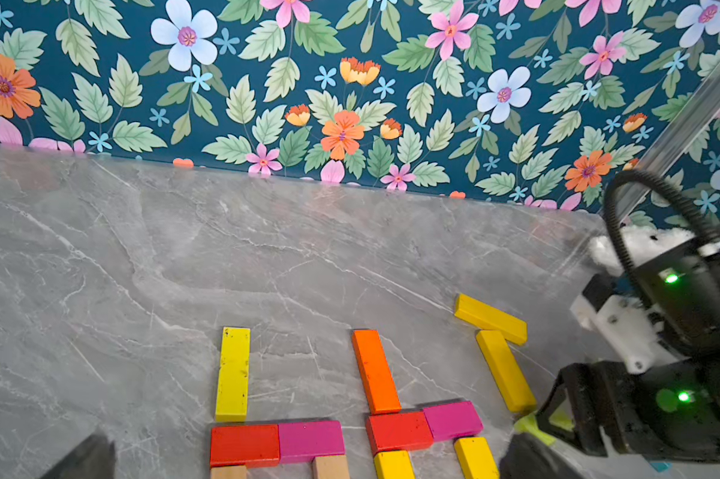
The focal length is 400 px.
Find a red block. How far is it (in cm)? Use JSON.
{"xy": [247, 446], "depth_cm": 35.2}
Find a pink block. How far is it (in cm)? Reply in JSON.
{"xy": [307, 439], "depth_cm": 37.0}
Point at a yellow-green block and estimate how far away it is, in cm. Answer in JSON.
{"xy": [478, 466], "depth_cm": 38.4}
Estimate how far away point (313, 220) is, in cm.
61.0
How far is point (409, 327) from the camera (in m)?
0.50
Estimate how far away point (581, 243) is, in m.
0.73
